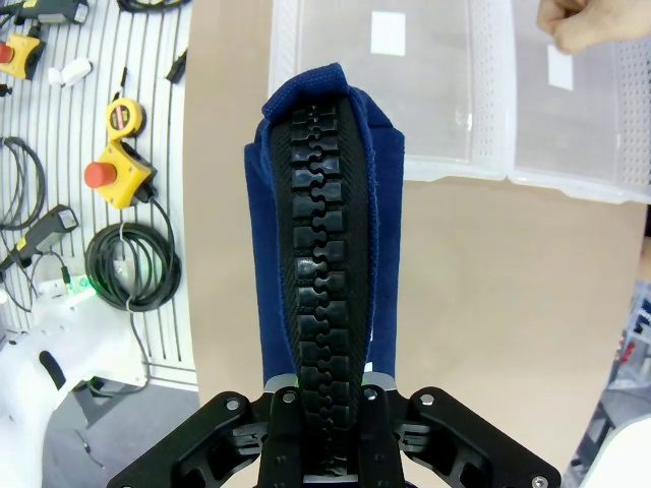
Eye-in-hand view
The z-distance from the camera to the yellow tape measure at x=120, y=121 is eighteen inches.
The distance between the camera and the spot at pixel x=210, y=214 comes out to sixteen inches.
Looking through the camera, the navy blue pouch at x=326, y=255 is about four inches away.
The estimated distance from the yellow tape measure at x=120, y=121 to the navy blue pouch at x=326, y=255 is twenty inches.
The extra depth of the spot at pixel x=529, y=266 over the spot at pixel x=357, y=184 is twelve inches.
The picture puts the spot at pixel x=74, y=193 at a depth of twenty-one inches.
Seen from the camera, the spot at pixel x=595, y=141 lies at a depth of fourteen inches.
